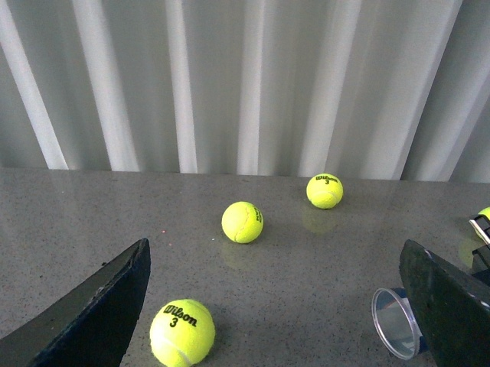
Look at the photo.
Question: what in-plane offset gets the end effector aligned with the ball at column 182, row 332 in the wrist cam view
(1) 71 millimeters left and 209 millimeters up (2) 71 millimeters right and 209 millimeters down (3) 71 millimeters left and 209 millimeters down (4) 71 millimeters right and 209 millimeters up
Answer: (3)

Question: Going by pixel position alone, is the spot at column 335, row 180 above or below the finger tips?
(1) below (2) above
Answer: (2)

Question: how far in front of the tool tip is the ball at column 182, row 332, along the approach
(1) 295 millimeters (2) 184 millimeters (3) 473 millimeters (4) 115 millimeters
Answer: (4)

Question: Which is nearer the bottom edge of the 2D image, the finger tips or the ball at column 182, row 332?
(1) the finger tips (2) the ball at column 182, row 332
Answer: (2)

